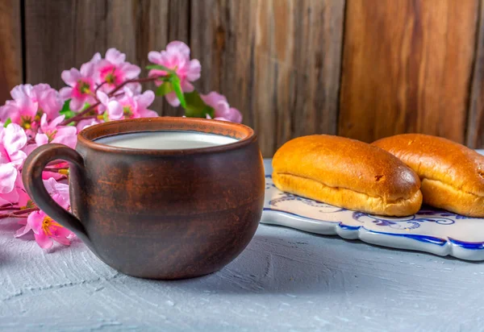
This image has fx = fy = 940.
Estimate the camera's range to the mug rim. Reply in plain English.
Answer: Close to 54.6 cm.
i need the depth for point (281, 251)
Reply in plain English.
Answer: 56.2 cm.
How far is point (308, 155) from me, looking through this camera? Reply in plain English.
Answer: Looks like 66.5 cm.
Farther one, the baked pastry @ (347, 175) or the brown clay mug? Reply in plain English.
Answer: The baked pastry is the farther one.
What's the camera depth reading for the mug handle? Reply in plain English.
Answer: That's 48.3 cm.
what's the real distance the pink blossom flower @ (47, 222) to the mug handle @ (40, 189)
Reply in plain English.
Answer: Close to 8.1 cm.
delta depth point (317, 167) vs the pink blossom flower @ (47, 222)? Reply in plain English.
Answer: Close to 9.4 cm.
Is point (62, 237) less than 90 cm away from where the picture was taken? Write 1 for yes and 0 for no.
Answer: 1
